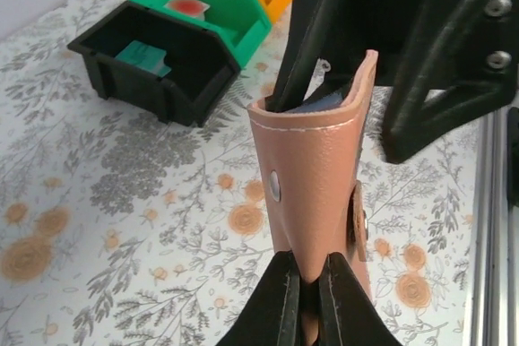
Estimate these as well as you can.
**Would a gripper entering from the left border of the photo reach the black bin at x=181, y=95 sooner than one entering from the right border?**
Yes

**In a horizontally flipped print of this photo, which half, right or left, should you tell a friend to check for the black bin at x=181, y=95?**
Right

